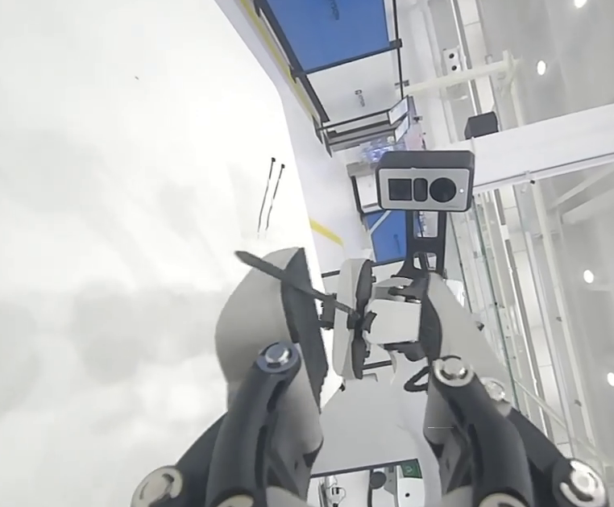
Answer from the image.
farther from viewpoint the surface at [495, 243] vs the surface at [387, 94]:
the surface at [495, 243]
proximity winner the surface at [423, 64] vs the surface at [10, 147]:
the surface at [10, 147]
Euclidean the surface at [495, 243]–the surface at [524, 59]:
2.1 meters
the surface at [504, 43] distance from viewpoint:
3.9 meters
camera-to-surface at [524, 59] distance:
3.7 meters
distance from camera to the surface at [534, 198]:
3.9 meters
